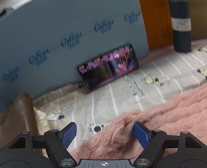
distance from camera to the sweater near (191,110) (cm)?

about 16.4 centimetres

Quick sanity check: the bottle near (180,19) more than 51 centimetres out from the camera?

no

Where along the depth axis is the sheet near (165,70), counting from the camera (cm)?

about 31.1 centimetres

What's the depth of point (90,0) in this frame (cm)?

about 25.8 centimetres

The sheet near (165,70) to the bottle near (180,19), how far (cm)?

about 17.2 centimetres

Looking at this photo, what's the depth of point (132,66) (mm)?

about 351 millimetres

